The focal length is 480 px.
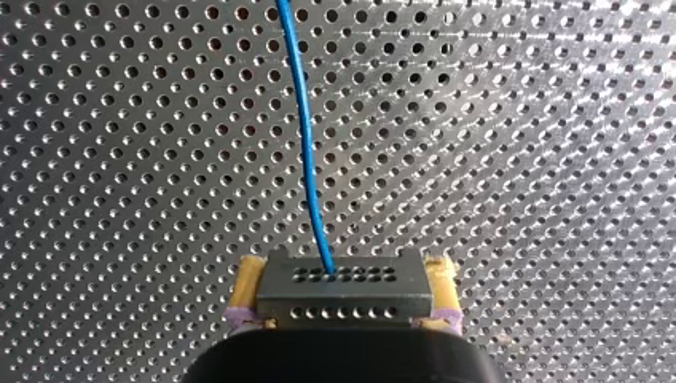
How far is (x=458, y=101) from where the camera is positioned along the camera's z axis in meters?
0.34

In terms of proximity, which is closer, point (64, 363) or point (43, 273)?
point (43, 273)

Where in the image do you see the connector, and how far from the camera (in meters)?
(340, 297), 0.104 meters

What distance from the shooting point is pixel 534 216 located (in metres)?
0.37

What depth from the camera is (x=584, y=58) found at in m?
0.33

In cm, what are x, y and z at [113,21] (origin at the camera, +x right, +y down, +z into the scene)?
(-14.8, -12.0, 31.6)

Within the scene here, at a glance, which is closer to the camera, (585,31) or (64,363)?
(585,31)

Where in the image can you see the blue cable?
[308, 152]

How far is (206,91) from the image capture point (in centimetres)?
33.8

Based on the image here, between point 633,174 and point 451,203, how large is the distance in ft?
0.44

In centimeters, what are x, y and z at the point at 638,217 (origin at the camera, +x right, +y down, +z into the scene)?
(22.9, 1.0, 37.0)

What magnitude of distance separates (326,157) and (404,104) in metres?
0.07

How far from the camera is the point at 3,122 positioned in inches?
13.56

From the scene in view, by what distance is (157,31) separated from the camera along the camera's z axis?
31.8 cm

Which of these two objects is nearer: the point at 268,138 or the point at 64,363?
the point at 268,138

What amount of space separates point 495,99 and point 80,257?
346 millimetres

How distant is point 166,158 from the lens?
352 mm

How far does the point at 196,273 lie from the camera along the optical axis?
39.6cm

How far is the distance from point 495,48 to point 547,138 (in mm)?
77
